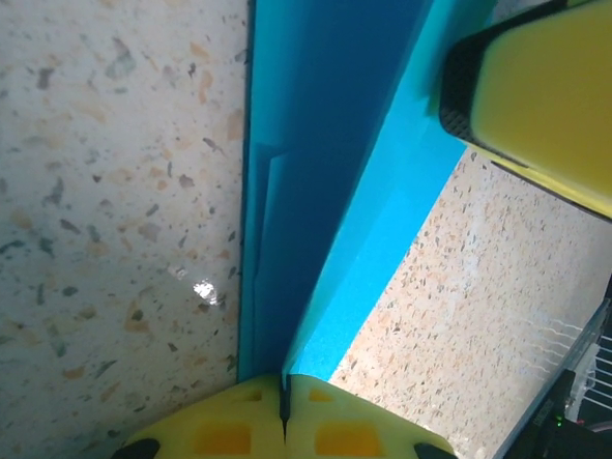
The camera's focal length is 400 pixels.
Report fingertip-to-paper at x=302, y=155 range. Measure in cm. Round it. Reply in plain English.
=> About 5 centimeters from the paper at x=302, y=155.
